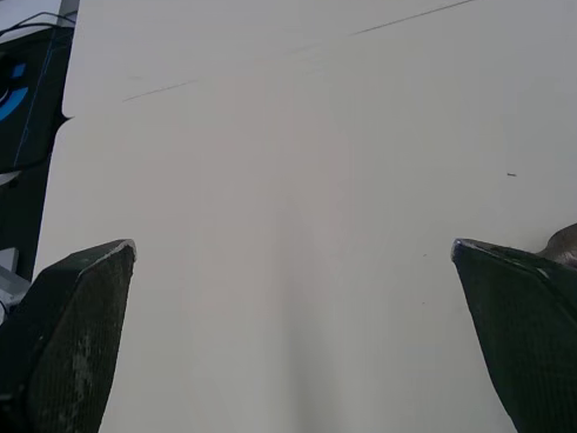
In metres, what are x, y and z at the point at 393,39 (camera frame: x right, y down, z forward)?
(0.071, -0.121, 0.317)

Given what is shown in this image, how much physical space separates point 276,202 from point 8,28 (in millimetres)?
605

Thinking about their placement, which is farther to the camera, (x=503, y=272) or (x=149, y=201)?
(x=149, y=201)

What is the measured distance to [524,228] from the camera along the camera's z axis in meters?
0.225

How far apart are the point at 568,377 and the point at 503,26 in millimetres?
289

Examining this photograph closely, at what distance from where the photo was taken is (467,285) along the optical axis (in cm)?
10.1

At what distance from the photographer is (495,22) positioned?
0.304 m

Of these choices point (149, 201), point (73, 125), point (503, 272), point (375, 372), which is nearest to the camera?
point (503, 272)

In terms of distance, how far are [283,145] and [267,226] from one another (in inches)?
2.33

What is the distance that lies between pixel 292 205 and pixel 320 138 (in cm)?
5.0

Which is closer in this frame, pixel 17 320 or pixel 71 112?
pixel 17 320

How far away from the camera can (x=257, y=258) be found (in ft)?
0.825

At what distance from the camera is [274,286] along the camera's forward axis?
24.1 centimetres

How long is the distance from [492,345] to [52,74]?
2.032 feet

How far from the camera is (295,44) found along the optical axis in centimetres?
33.8

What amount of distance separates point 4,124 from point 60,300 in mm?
578

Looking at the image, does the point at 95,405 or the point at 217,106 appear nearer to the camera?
the point at 95,405

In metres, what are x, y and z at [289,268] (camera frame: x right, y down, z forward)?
(0.000, 0.028, 0.244)

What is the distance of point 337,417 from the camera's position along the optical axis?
0.663 feet

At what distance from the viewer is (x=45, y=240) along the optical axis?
0.299 meters

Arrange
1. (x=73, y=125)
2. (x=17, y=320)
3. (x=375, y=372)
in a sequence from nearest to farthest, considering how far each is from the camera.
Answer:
(x=17, y=320), (x=375, y=372), (x=73, y=125)

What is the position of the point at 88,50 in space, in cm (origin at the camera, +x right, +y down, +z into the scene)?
(-18.4, -15.3, 40.9)

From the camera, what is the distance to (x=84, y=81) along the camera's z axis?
385 mm
